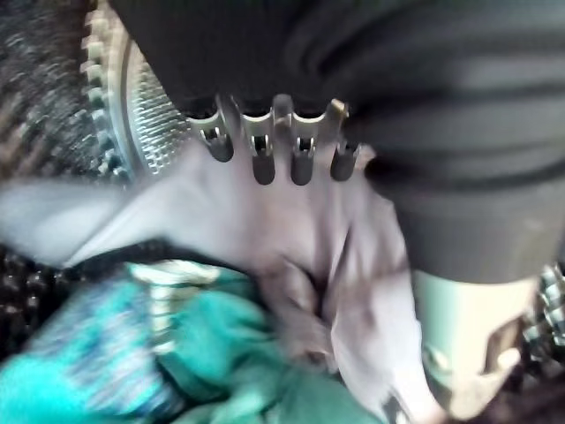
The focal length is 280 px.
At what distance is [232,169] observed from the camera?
0.601 feet

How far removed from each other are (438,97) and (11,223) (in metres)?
0.226

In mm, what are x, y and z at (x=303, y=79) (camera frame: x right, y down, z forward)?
(4, -35, 66)

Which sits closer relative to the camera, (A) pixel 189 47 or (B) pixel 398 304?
(A) pixel 189 47

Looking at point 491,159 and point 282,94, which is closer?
point 491,159

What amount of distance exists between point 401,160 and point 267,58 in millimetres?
37

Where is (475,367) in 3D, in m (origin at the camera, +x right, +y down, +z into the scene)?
(0.059, 0.044, 0.087)

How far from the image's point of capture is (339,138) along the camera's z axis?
5.42 inches

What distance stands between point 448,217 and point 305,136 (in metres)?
0.083

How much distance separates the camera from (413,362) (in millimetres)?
131

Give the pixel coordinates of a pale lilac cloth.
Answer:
[266,238]

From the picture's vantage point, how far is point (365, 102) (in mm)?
61

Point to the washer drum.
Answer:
(132, 107)

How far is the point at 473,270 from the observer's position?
0.219ft

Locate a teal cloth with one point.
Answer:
[220, 372]

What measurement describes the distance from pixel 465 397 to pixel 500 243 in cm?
6.4

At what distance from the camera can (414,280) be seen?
0.084 metres

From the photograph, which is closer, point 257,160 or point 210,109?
point 210,109

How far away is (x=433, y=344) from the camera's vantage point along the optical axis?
90 mm

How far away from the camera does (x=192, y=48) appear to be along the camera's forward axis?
0.063 m
